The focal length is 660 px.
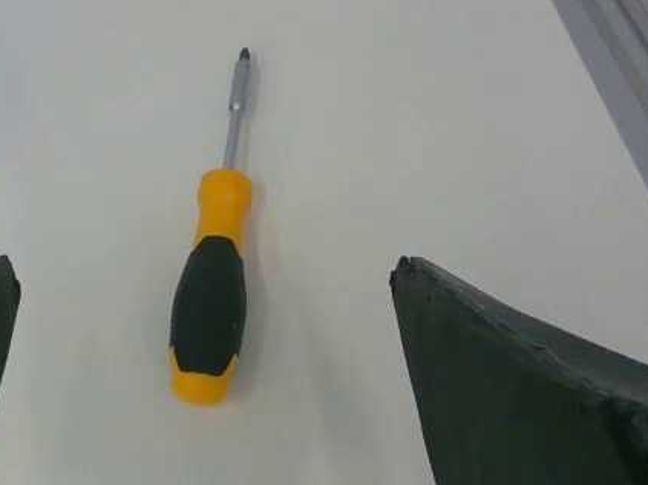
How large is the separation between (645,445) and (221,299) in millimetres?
221

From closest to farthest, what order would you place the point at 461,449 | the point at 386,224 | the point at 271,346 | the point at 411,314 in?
the point at 461,449, the point at 411,314, the point at 271,346, the point at 386,224

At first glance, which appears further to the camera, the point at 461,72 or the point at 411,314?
the point at 461,72

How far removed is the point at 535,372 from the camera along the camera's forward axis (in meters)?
0.09

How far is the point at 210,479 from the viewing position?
0.28 meters

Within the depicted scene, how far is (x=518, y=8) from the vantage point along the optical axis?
39.4 centimetres

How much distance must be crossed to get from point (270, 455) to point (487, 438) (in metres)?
0.19

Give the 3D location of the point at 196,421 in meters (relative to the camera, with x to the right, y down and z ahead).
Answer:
(-0.055, 0.077, 0.285)

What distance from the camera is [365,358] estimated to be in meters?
0.30

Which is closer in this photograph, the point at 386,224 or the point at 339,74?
the point at 386,224

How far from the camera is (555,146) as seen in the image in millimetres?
356

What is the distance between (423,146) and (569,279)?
0.09 meters

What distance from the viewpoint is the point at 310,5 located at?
0.39 m

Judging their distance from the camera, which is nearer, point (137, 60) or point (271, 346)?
point (271, 346)

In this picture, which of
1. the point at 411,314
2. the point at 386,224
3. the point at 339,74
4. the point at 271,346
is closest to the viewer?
the point at 411,314

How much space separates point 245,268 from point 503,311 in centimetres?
21.1

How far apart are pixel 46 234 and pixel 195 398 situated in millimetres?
116

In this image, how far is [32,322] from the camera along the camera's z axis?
0.30 meters

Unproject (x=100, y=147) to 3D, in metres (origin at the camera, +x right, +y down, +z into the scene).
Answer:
(-0.119, -0.050, 0.337)

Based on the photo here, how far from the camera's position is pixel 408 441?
29.1cm

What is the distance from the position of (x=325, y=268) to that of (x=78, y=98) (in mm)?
167

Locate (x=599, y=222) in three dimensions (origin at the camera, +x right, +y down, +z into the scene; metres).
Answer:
(0.129, -0.010, 0.340)

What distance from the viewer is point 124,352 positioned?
0.29 meters
